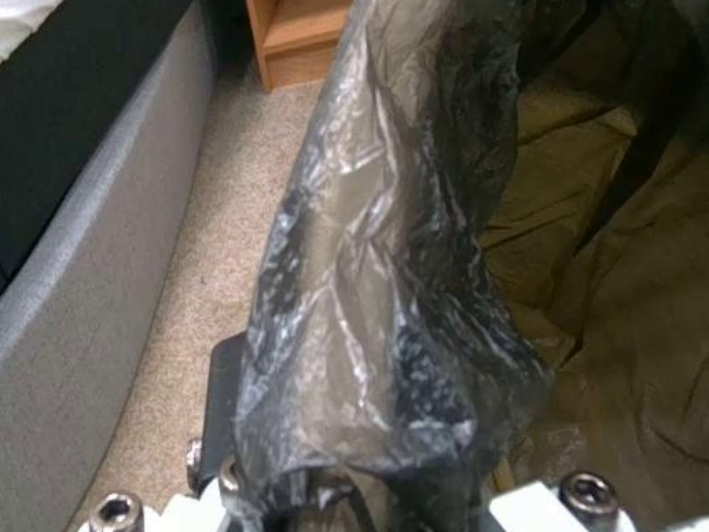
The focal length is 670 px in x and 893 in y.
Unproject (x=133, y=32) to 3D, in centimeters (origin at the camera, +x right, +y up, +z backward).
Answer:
(-26.5, 21.1, -77.0)

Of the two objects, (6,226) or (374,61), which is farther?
(6,226)

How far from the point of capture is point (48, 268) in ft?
1.875

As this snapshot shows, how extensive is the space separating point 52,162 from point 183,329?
0.237m

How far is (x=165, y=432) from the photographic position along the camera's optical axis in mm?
674

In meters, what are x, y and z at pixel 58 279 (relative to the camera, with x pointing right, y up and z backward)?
(-0.270, -0.009, -0.576)

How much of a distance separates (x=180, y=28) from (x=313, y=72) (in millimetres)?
293

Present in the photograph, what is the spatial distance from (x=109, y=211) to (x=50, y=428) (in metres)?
0.176

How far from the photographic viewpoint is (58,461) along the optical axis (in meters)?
0.590

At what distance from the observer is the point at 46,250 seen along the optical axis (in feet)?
1.897

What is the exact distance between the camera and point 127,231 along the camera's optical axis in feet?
2.271

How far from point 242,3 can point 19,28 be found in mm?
793

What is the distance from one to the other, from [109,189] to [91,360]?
0.133m

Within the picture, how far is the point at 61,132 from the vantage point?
607 millimetres

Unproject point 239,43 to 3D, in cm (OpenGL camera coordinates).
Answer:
(-22.9, 33.1, -130.0)

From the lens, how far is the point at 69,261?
1.941ft

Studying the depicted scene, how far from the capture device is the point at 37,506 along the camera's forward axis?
22.17 inches

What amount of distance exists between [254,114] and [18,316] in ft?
2.006

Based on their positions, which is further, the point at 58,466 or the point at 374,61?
the point at 58,466

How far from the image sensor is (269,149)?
101.6 centimetres
